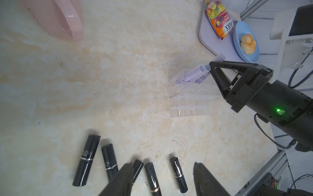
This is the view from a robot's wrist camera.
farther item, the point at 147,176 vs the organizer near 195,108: The organizer near 195,108
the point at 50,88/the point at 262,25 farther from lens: The point at 262,25
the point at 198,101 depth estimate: 34.4 centimeters
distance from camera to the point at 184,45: 36.0 centimeters
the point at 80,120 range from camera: 19.9 centimeters
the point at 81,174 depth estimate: 17.7 centimeters
